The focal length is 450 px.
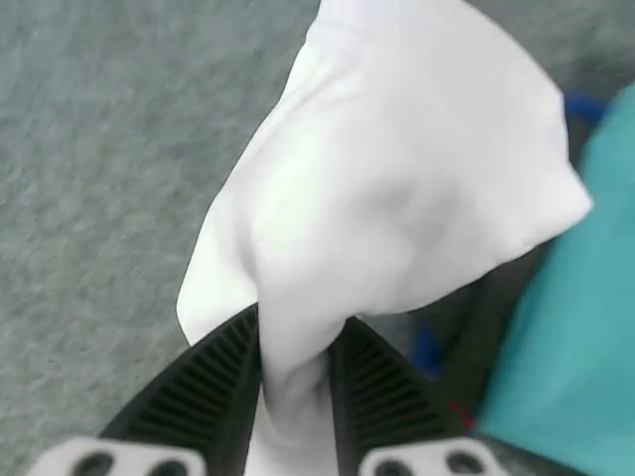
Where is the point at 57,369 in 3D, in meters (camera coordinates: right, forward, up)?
(-0.166, 0.276, -0.081)

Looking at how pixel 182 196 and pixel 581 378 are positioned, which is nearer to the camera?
pixel 581 378

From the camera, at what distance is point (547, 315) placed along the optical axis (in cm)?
18.2

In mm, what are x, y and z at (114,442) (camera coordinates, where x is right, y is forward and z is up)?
(-36, 75, -34)

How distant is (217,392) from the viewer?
9.5 cm

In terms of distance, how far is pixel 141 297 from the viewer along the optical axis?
0.903 ft

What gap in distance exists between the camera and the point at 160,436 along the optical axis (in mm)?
82

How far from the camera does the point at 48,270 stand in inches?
11.15

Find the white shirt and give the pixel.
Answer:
[398,188]

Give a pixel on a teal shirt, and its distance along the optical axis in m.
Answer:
[567, 337], 0.175 m

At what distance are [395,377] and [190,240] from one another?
20.4cm

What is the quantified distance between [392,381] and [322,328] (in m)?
0.029

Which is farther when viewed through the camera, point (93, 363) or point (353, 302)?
point (93, 363)

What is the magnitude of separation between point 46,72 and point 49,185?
0.253 feet

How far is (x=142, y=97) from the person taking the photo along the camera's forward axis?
0.944 feet

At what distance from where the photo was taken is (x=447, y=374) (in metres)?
0.208

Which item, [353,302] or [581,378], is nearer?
[353,302]

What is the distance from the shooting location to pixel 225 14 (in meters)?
0.287

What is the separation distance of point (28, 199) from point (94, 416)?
5.67 inches
